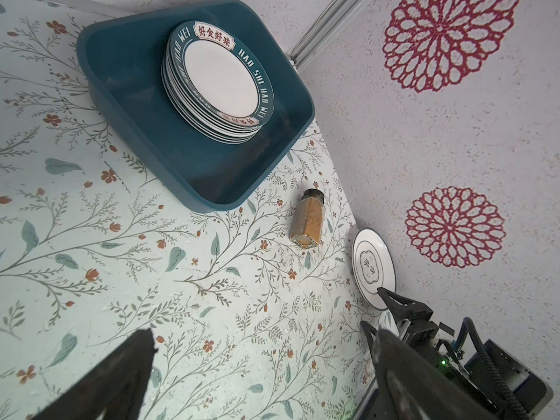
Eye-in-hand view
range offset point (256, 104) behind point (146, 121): 89 mm
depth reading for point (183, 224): 321 mm
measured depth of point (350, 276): 534 mm
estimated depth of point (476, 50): 458 mm
